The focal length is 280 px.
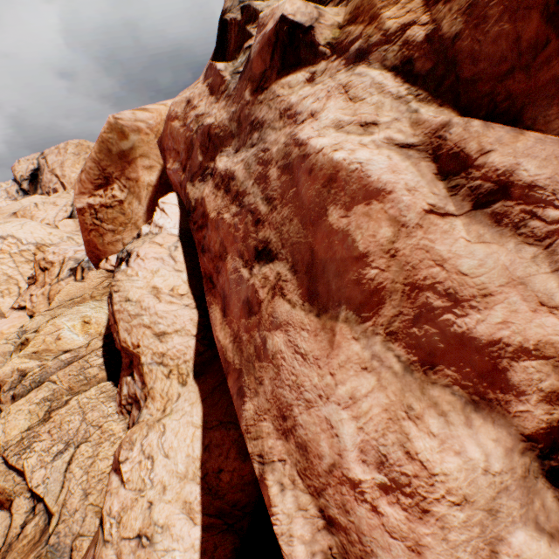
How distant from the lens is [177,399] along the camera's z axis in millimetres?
3154

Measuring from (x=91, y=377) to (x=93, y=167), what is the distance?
430 cm

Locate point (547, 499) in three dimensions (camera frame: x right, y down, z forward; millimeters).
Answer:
(1075, 882, 1122)

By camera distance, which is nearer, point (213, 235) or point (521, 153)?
point (521, 153)

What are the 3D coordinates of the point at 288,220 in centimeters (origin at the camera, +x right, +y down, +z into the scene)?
(7, -45, 214)

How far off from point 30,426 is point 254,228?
4.29 m

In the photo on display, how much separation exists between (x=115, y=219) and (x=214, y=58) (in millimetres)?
3659

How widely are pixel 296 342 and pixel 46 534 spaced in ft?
13.5

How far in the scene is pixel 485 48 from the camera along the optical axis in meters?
1.60

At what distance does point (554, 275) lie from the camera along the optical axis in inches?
47.5

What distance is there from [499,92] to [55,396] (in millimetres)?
5782

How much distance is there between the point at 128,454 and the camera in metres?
2.80

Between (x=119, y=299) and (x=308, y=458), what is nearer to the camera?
(x=308, y=458)

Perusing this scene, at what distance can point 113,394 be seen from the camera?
3.89m

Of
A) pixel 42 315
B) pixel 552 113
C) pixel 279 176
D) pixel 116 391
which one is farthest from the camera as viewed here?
pixel 42 315

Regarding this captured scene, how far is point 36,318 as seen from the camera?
17.2 feet

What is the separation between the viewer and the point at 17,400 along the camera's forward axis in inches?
163

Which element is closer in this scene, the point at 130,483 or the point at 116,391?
the point at 130,483

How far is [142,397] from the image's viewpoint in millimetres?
3391

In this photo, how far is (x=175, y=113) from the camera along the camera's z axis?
14.4 feet

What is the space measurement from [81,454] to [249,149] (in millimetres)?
4217

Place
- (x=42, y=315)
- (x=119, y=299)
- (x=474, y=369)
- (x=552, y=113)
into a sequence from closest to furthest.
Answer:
(x=474, y=369) < (x=552, y=113) < (x=119, y=299) < (x=42, y=315)

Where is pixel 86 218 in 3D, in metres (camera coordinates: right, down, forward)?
(-4.23, -1.33, 6.14)
